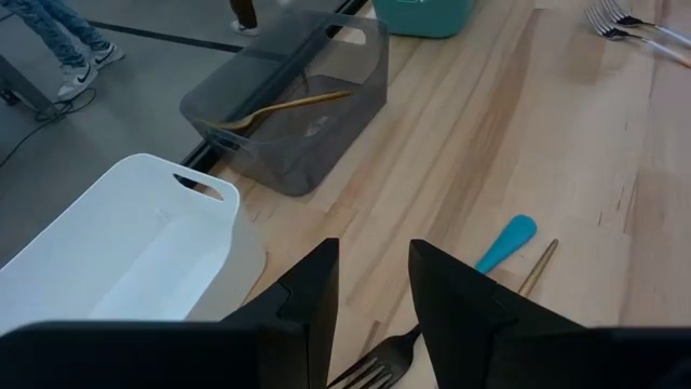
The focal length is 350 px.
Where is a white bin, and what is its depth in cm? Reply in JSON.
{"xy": [149, 254], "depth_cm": 32.6}
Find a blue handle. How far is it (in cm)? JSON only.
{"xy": [519, 231], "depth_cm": 27.8}
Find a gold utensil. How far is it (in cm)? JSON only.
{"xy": [531, 280], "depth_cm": 25.5}
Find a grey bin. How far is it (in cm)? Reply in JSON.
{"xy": [296, 64], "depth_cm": 45.3}
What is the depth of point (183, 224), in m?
0.34
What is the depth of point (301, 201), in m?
0.34
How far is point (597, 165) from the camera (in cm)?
30.5
